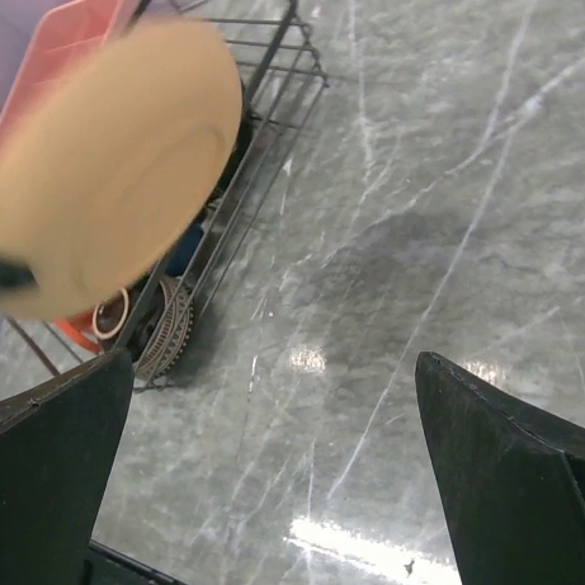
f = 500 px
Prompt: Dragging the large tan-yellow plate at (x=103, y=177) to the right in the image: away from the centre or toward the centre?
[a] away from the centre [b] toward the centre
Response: b

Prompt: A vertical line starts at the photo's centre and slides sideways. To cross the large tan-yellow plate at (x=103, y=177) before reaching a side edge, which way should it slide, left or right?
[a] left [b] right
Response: a

